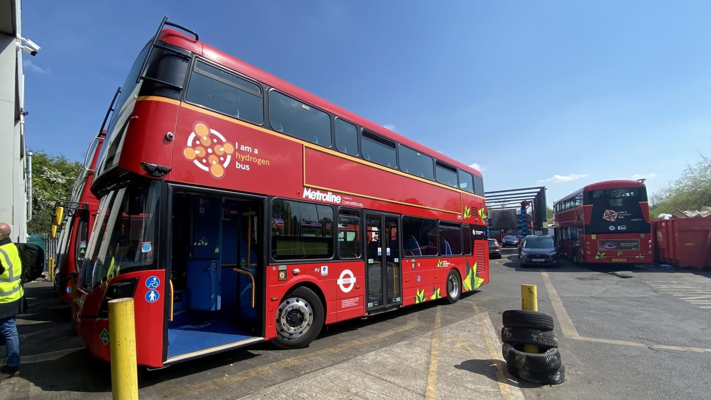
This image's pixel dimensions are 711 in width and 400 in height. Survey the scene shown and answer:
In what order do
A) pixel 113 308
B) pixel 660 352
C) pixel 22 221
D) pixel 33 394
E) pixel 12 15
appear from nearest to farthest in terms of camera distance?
pixel 113 308, pixel 33 394, pixel 660 352, pixel 12 15, pixel 22 221

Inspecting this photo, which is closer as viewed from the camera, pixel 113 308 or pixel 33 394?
pixel 113 308

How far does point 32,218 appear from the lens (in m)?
27.3

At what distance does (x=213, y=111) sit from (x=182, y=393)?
3.48 m

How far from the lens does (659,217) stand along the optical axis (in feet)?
69.0

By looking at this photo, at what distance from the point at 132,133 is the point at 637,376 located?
7.08 meters

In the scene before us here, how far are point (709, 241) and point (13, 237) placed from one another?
2849cm

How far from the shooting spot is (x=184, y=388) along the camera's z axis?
413cm

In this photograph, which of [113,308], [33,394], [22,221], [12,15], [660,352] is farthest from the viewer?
[22,221]

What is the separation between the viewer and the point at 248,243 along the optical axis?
5.68m

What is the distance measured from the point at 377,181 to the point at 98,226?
4863 millimetres

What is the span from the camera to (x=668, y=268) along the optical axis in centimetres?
1762

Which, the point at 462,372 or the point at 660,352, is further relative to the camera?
the point at 660,352

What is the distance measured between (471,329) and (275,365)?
4071 mm

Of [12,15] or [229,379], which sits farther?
[12,15]

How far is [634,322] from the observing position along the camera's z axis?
25.0ft

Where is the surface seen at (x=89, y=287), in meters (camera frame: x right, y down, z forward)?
(-3.36, 1.11, 4.45)

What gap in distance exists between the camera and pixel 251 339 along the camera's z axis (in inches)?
195

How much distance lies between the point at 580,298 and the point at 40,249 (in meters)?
12.6

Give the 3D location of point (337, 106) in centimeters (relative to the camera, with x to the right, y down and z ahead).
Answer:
(-36, -185, 701)

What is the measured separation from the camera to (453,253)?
10.2 m

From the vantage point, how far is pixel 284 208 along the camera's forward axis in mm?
5570

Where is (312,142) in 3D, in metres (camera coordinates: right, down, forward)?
(-0.75, -1.00, 6.18)
